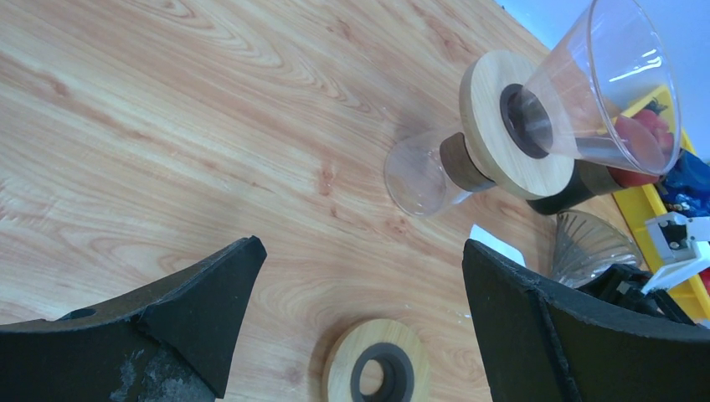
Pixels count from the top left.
Compare the depth of point column 609, row 41 and point column 432, row 317; which is closer to the camera? Tell me briefly.
Answer:
Going with point column 609, row 41.
How far off is point column 602, row 249 from whoever took this picture? Use cm. Tell me briefly.
Answer:
It's about 43 cm away.
Point column 54, row 207 — depth? Use cm. Tell me briefly.
Answer:
Roughly 24 cm.
How far back from the lens is point column 414, row 134? Use cm. Tell me briefly.
Answer:
Its depth is about 41 cm.
